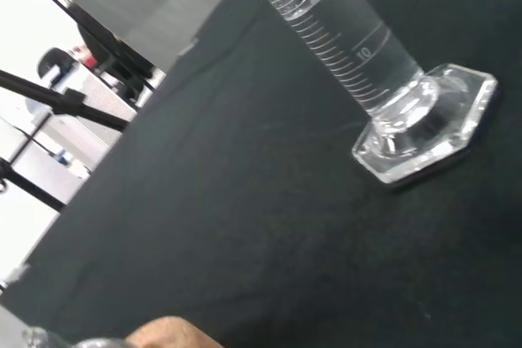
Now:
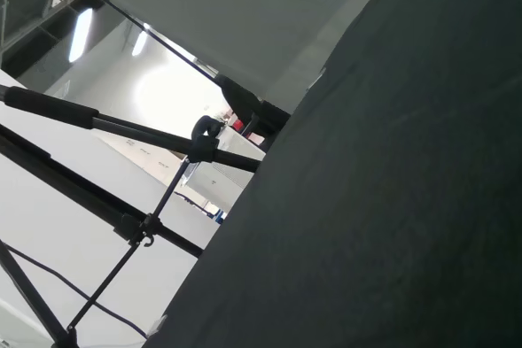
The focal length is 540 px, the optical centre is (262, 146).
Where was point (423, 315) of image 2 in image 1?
[271, 287]
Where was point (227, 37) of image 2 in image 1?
out of view
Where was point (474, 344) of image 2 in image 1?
[300, 308]
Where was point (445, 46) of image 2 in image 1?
[304, 70]
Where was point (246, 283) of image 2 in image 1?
[121, 245]
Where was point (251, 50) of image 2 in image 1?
out of view
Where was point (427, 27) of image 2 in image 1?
[292, 41]
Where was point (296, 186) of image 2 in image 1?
[169, 161]
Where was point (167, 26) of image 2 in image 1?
out of view
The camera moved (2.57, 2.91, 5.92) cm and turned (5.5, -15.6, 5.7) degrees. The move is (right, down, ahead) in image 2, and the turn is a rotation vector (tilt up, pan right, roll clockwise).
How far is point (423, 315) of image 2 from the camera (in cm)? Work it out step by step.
Match in image 1: (271, 287)
Lens distortion: small
Corrected for the turn = (271, 287) rotated by (-5.5, 15.6, -5.7) degrees = (443, 343)
Parallax in y = 343 − 315 = 28 px
Pixels from centre = 343 − 146 = 197 px
Depth = (focal length × move down − pixels from centre × move ahead) / parallax = (540 × 2.91 − 197 × 5.92) / 28 = (1571.4 − 1166.24) / 28 = 405.16 / 28 = 14.5 cm
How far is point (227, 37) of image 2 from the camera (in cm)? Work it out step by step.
Match in image 1: out of view, so can't triangulate
Estimated depth ≈ 226.6 cm
